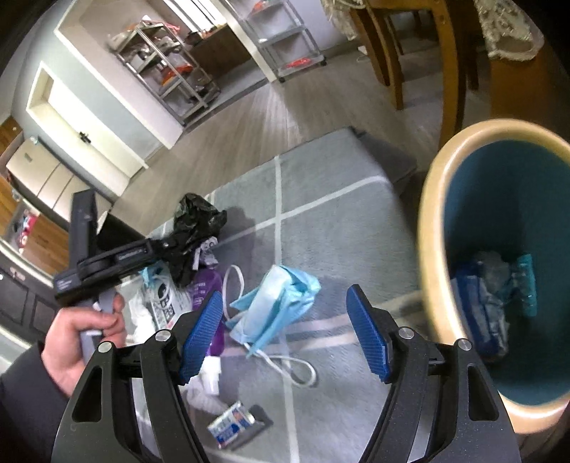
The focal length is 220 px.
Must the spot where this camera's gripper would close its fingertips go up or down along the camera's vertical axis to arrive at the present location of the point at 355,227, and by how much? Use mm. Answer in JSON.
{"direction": "up", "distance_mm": 43}

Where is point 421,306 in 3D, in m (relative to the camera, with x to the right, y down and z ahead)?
(0.093, 0.048, 0.124)

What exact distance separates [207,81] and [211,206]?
104.64 inches

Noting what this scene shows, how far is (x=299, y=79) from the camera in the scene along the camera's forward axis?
1.07 m

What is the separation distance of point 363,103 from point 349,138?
0.59 metres

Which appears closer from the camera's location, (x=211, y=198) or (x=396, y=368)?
(x=396, y=368)

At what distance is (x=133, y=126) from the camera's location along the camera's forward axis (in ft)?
4.87

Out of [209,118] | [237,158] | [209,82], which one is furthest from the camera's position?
[209,82]

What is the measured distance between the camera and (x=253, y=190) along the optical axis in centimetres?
28.2

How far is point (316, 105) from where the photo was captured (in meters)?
0.81

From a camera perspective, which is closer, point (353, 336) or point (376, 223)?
point (353, 336)

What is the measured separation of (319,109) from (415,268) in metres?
0.83

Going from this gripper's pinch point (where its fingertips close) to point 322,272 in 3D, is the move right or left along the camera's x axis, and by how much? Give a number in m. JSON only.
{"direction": "right", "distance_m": 0.030}

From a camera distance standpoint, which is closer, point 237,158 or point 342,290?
point 342,290

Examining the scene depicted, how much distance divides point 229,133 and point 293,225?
3.600ft

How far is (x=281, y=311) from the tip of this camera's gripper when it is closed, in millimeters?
19

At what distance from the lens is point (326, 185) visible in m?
0.22

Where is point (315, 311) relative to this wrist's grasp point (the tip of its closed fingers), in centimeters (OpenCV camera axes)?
(2.2, 2.3, 3.4)

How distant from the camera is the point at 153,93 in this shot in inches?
61.16

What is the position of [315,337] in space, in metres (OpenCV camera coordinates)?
(0.022, 0.077, 0.153)

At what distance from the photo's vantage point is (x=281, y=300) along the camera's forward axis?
0.14 metres

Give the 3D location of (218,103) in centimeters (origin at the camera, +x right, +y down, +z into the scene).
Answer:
(-64.5, -126.4, 175.0)

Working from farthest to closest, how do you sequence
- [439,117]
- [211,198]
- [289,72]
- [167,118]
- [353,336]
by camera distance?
1. [167,118]
2. [289,72]
3. [439,117]
4. [211,198]
5. [353,336]

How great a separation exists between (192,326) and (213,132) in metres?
1.44

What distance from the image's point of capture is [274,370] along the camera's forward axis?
154 mm

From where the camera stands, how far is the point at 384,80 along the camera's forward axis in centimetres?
64.2

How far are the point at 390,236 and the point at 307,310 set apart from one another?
0.291 feet
